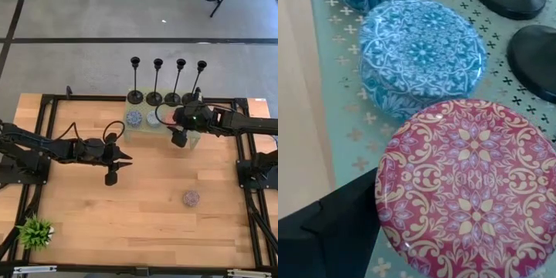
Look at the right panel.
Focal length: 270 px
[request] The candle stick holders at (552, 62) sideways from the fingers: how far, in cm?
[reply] 6.5 cm to the right.
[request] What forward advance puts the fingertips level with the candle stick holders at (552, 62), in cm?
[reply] 9.2 cm.
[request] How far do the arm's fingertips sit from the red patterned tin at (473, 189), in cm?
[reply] 2.7 cm.
